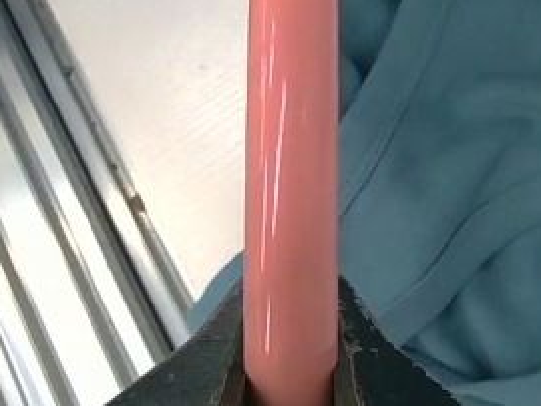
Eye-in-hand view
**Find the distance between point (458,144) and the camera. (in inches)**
11.2 in

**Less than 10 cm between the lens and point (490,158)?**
no

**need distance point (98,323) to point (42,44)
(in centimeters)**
14.8 cm

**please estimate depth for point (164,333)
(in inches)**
13.6 in

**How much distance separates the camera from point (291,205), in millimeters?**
96 mm

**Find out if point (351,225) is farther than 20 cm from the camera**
yes

